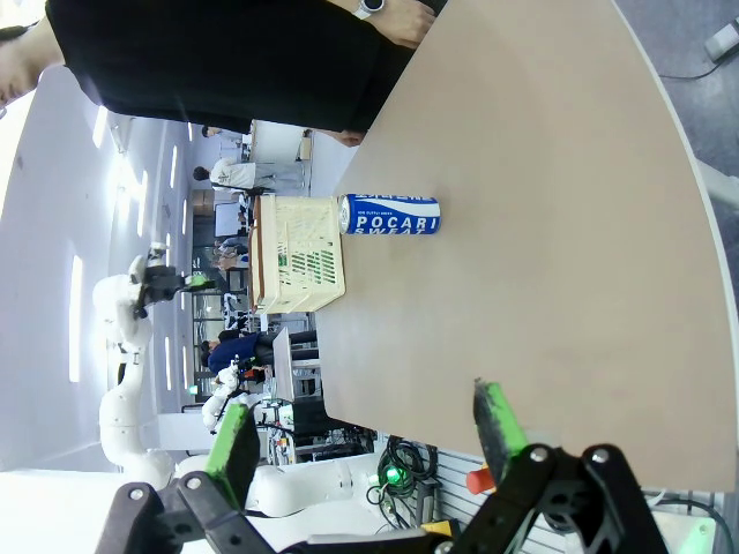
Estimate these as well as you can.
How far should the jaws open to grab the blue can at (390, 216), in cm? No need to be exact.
About 5 cm, judging by the image.
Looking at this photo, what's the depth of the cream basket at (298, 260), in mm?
Roughly 948 mm from the viewpoint.
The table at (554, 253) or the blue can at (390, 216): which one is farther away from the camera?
The blue can is further.
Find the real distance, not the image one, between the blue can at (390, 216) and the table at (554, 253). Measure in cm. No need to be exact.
Approximately 21 cm.
